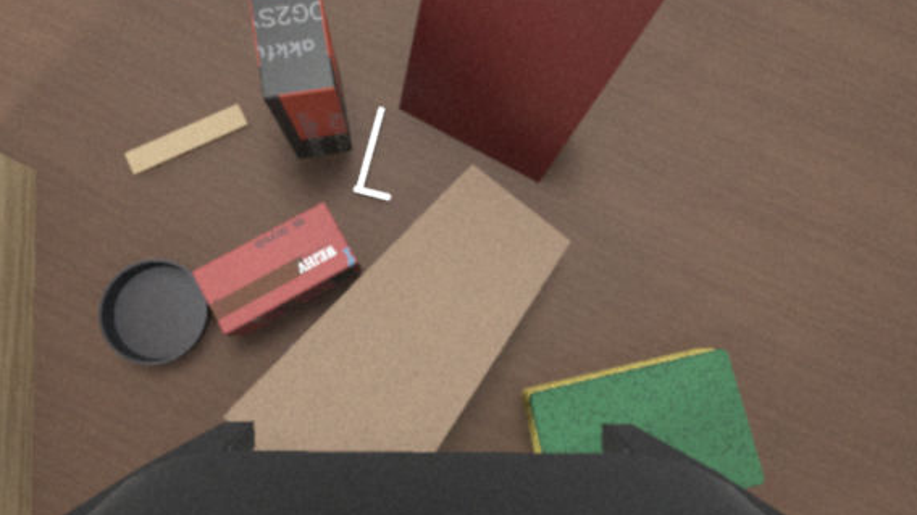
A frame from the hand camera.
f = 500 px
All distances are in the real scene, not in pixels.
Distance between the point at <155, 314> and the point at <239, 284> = 7 centimeters
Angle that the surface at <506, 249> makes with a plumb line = 63°
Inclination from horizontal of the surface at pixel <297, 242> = 0°
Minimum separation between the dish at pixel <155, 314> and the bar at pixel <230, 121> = 5 centimeters
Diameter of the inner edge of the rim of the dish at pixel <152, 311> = 6 centimeters
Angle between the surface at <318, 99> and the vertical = 1°
